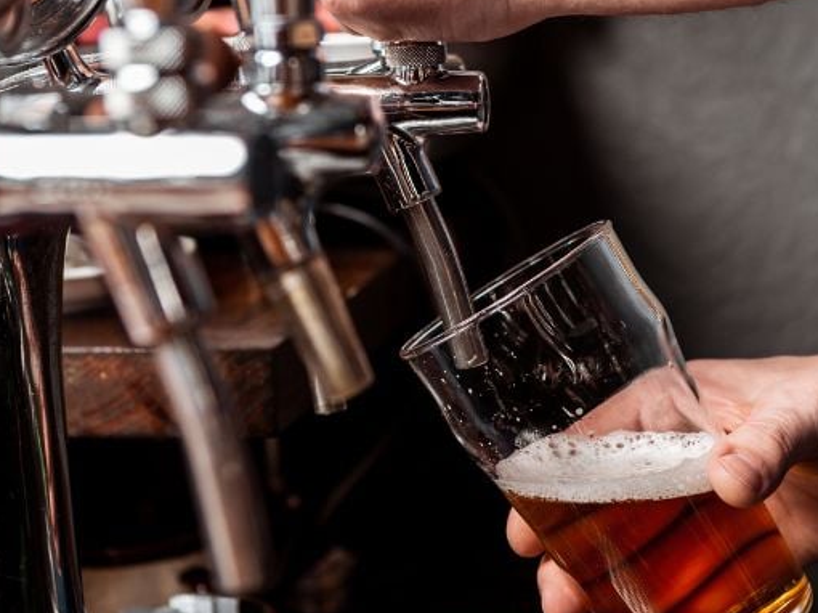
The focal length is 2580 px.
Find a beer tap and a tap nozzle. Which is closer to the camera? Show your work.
Beer tap: at (409, 166), depth: about 96.5 cm
Tap nozzle: at (310, 305), depth: about 79.6 cm
Comparison: 79.6 < 96.5
Answer: tap nozzle
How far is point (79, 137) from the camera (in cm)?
79.4
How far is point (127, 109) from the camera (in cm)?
79.2
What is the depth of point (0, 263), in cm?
100.1
